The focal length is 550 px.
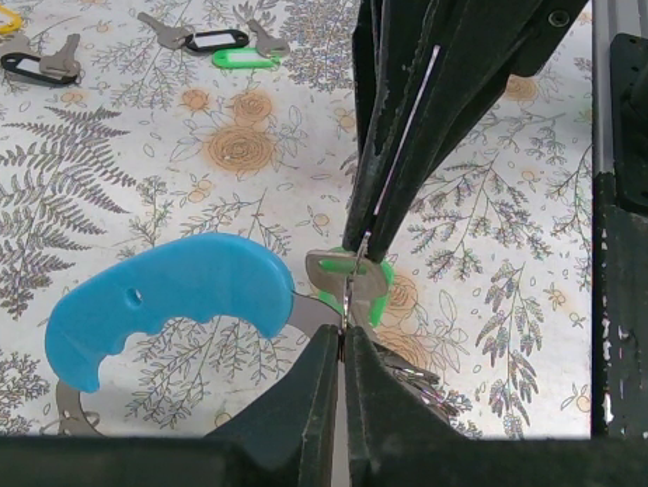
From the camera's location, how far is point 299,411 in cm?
8.7

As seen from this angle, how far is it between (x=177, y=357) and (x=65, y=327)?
0.083 meters

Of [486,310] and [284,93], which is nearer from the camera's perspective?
[486,310]

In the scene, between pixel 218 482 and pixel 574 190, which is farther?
pixel 574 190

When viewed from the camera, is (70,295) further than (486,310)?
No

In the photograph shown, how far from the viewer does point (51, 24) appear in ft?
1.375

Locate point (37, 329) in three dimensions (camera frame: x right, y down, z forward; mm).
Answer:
(-143, 43, 276)

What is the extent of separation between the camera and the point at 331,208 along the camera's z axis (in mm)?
335

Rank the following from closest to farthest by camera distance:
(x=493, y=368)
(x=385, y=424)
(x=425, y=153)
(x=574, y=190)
(x=385, y=424), (x=425, y=153), (x=493, y=368), (x=574, y=190)

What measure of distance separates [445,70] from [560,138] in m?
0.306

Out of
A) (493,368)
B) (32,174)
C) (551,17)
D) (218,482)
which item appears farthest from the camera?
(32,174)

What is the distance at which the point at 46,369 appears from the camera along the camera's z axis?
0.867 ft

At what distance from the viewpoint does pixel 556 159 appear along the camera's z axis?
376 millimetres

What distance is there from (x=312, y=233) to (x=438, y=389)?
0.115 meters

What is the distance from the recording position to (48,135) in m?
0.353

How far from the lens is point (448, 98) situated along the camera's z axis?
125 mm

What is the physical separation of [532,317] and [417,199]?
101 millimetres

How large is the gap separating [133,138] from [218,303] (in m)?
0.227

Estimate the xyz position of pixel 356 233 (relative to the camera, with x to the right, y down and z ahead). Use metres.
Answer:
(0.009, -0.002, 0.140)

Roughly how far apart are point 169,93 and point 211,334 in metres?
0.189

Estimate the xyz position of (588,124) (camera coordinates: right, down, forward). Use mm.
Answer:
(198, -89, 401)

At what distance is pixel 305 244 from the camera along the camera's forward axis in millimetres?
318

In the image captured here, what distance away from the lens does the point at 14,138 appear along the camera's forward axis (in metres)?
0.350
